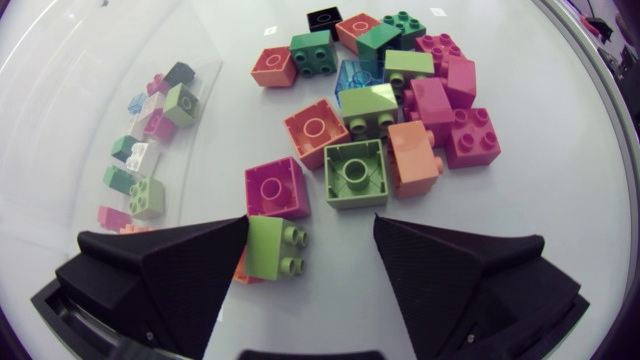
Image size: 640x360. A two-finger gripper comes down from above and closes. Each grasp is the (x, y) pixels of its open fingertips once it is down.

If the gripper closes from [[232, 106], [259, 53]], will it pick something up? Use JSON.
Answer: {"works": false, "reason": "misses"}

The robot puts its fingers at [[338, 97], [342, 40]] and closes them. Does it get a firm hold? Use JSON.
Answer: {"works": false, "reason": "blocked"}

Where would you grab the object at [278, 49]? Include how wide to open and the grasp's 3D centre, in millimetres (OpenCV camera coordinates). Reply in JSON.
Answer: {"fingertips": [[249, 84], [350, 64]], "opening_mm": 90, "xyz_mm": [-12, -74, 177]}

